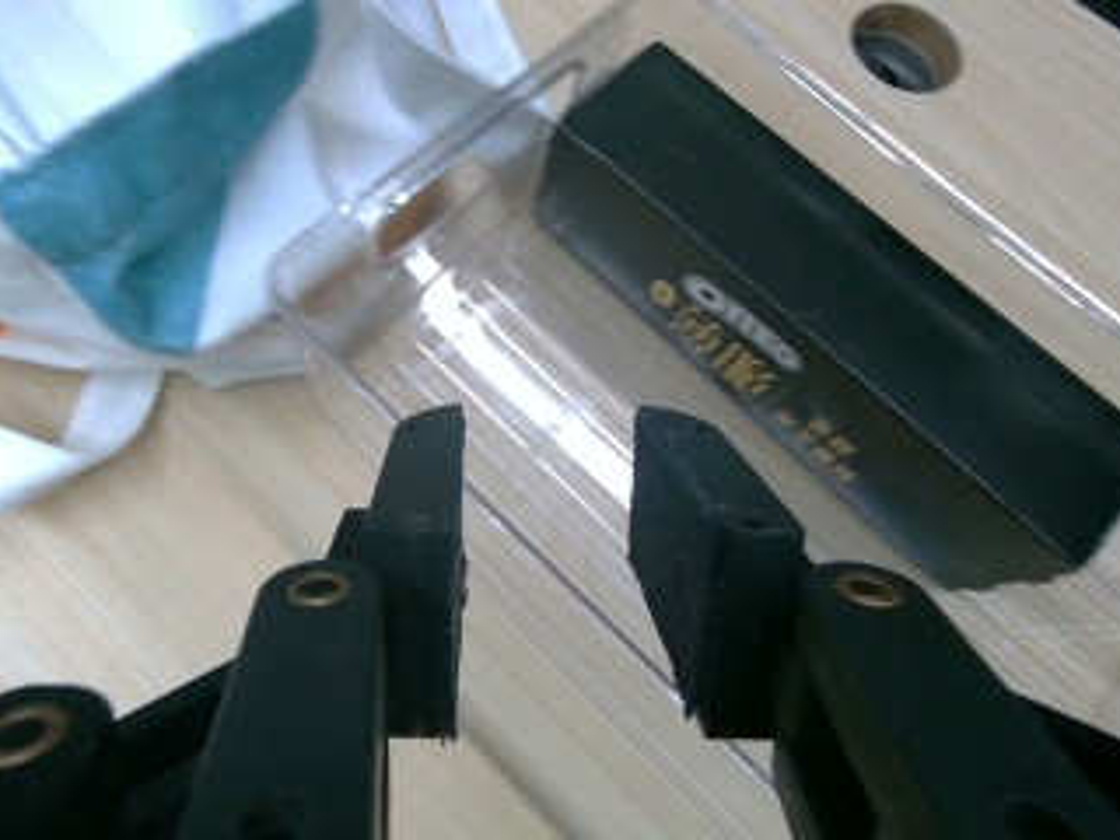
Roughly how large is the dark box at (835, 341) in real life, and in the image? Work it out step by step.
True size ≈ 18.1 cm
Edges: (565, 123), (1094, 549)
Size in pixels = √((1094 − 565)² + (549 − 123)²) = 679 px
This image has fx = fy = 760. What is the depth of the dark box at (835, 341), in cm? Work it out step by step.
Distance = focal length × true size ÷ size in pixels = 760 × 18.1 ÷ 679 = 20.3 cm
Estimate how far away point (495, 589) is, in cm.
23.4
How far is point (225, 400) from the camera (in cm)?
24.6
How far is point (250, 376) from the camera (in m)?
0.24
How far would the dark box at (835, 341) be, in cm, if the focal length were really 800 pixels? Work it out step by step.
Distance = focal length × true size ÷ size in pixels = 800 × 18.1 ÷ 679 = 21.3 cm
